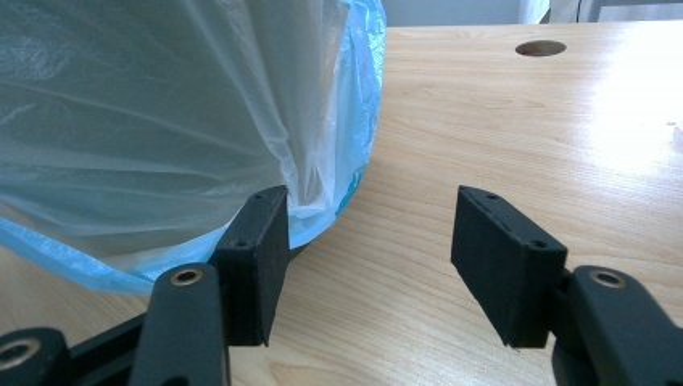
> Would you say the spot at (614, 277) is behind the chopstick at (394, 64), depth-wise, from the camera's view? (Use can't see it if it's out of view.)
can't see it
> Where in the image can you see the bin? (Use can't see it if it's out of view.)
(203, 118)
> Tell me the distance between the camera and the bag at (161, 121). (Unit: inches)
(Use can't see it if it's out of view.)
~5.1 in.
